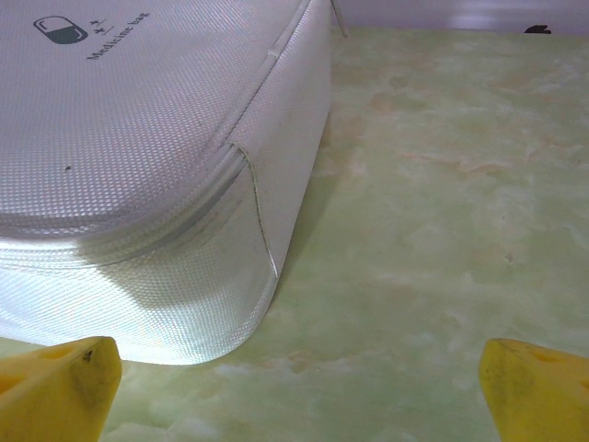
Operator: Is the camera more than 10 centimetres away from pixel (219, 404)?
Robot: Yes.
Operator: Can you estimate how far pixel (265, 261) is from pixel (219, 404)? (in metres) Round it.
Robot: 0.06 metres.
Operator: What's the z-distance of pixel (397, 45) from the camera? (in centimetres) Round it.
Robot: 36 centimetres.
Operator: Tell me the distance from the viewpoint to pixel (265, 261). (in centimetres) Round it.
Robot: 17 centimetres.
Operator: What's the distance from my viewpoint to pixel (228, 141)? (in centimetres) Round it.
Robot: 12 centimetres.
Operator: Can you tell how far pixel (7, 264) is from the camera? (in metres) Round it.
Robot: 0.11 metres.
